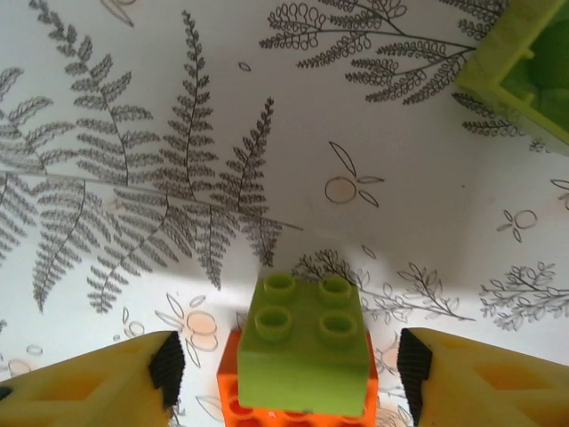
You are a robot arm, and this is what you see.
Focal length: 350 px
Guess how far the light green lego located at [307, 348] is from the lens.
The depth is 8.3 centimetres.
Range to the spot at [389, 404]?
12.8 centimetres, roughly.
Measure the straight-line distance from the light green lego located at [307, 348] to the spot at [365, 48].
roughly 7.3 centimetres
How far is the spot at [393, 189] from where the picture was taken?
Close to 9.5 centimetres.
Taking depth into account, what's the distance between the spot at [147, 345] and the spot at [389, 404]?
About 9.4 centimetres.
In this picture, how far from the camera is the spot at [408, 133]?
Approximately 8.9 centimetres.
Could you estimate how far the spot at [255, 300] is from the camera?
Somewhere near 9.8 centimetres.
